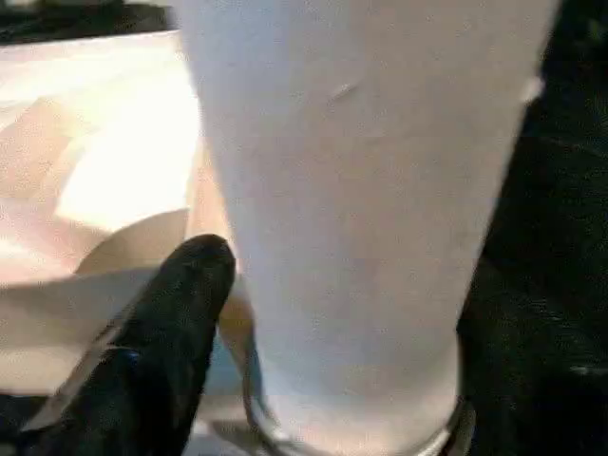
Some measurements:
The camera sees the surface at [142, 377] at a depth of 62 millimeters.
